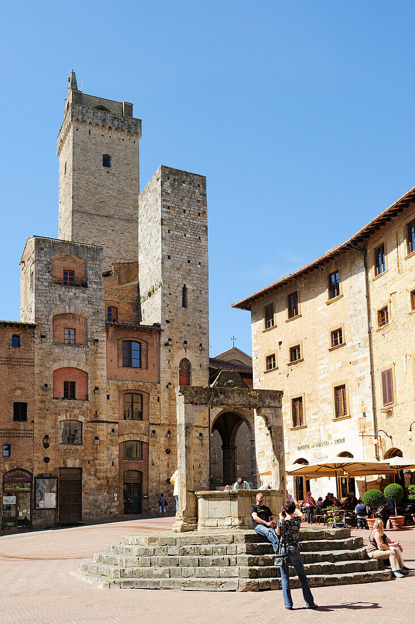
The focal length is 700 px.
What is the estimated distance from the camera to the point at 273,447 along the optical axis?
19.0 metres

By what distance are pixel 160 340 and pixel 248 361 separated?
17856 millimetres

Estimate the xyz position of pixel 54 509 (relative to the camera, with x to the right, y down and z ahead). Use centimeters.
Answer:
(-792, 1021, 3612)

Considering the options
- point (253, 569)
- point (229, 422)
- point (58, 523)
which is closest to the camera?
point (253, 569)

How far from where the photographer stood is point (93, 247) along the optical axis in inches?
1609

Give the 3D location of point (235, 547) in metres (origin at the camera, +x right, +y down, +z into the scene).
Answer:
(0.55, 4.61, 13.72)

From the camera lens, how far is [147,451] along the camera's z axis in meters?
39.4

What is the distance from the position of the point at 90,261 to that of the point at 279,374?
13.1 m

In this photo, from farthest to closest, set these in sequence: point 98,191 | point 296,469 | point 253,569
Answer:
point 98,191 → point 296,469 → point 253,569

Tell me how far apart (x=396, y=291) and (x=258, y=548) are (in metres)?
16.3

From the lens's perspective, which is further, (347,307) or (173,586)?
(347,307)

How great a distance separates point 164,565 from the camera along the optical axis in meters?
13.9

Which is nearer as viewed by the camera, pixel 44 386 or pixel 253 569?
pixel 253 569

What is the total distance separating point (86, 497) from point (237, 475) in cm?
1128

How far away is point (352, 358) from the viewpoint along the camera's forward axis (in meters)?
30.4

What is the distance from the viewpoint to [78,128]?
55.0 m

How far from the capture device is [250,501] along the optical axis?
15.9 metres

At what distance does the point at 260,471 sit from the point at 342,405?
9.01 m

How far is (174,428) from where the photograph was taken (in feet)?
132

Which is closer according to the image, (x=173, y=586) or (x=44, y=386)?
(x=173, y=586)

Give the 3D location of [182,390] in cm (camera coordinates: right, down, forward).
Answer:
(-63, 201, 1792)

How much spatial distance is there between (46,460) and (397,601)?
28.1 m

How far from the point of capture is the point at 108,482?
124 feet
